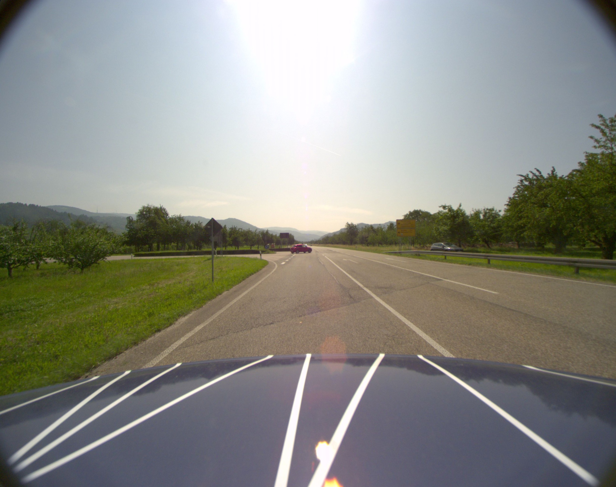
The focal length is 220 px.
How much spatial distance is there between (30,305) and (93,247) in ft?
34.6

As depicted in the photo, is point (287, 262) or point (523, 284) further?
point (287, 262)

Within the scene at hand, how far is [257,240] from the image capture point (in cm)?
7994

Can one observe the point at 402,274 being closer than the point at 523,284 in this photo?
No

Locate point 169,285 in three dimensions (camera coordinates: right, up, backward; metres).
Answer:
(-7.23, -2.03, -11.20)

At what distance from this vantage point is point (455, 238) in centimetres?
2797

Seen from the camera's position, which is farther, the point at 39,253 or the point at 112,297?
the point at 39,253

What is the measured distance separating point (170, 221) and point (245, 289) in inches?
3234

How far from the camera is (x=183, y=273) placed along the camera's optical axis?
48.4ft

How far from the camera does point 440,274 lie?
1070 centimetres

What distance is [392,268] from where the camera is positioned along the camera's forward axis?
13606 millimetres

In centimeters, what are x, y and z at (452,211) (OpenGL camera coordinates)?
(1909, 451, -2873)

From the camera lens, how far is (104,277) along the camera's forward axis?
513 inches

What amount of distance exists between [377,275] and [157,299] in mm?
9239

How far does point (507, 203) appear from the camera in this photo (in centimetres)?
2570

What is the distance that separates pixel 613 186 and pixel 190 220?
279 feet

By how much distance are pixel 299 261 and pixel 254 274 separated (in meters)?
8.55

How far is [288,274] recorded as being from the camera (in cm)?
1193

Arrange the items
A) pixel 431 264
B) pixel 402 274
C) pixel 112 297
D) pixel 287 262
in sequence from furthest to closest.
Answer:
pixel 287 262 > pixel 431 264 > pixel 402 274 > pixel 112 297

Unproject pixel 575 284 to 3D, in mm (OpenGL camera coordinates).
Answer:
(9221, -1353, -7489)

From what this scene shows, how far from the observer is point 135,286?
10872 millimetres

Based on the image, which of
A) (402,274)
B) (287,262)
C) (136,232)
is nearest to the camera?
(402,274)

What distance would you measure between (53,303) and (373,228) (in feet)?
261
